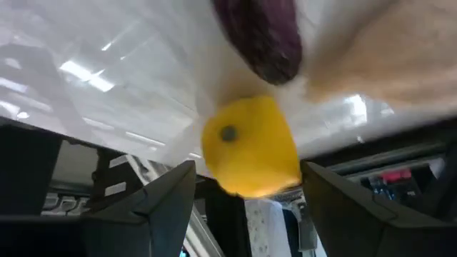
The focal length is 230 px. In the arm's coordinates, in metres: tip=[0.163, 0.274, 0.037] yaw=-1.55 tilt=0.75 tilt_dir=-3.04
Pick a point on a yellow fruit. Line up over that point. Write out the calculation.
Yellow fruit: at (253, 168)
Where the gripper would land: (243, 102)
Offset right in the picture ≈ -0.001 m
Offset up in the picture ≈ 0.012 m, after correcting for the viewing angle (in raw pixels, the point is below the landing spot)
Picture right, in the arm's axes = (cos(yaw), sin(yaw)) = (cos(-1.55), sin(-1.55)) = (0.021, -1.000)
Picture up, in the arm's axes = (-sin(yaw), cos(yaw)) = (1.000, 0.021)
Move = offset right × picture right + offset up × picture up = -0.001 × (0.021, -1.000) + 0.012 × (1.000, 0.021) = (0.012, 0.001) m
Target = tip + move = (0.163, 0.274) + (0.012, 0.001) = (0.175, 0.275) m
Distance to move = √(0.012² + 0.001²) = 0.012 m
Lined up before the move (within 0.02 m)? 0.012 < 0.02, so yes
